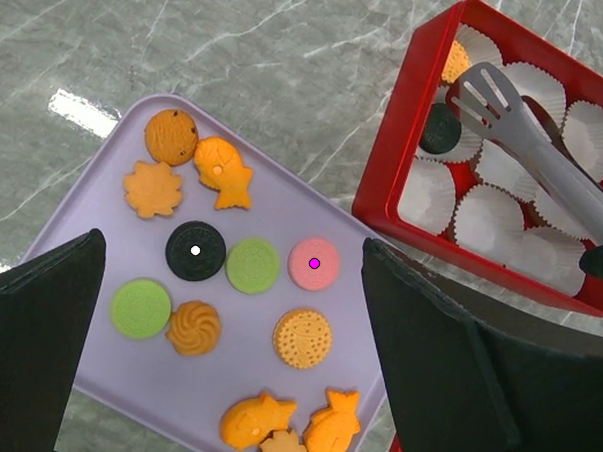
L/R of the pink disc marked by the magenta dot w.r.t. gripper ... Right
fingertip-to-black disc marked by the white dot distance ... 7.8 inches
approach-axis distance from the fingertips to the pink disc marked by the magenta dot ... 4.4 inches
